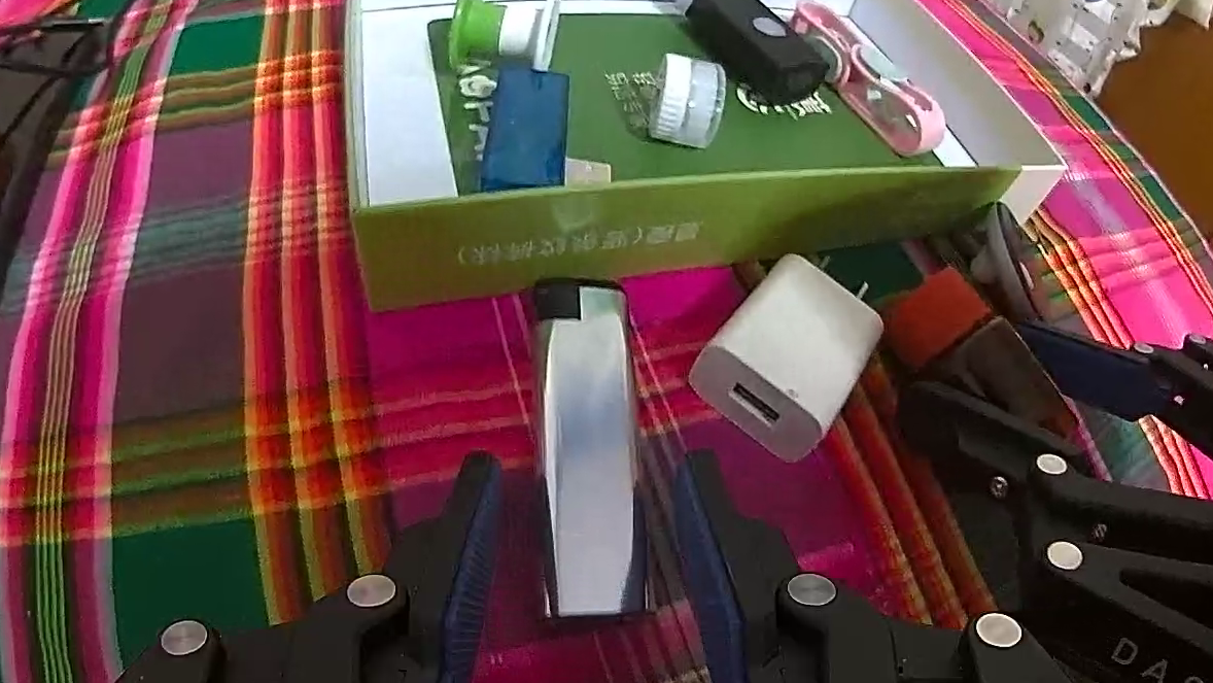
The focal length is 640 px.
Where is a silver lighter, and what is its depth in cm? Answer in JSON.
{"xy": [581, 342], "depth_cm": 14.0}
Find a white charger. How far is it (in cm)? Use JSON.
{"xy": [781, 370], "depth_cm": 13.0}
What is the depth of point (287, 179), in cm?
16.8
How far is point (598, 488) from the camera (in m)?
0.122
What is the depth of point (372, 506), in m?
0.121
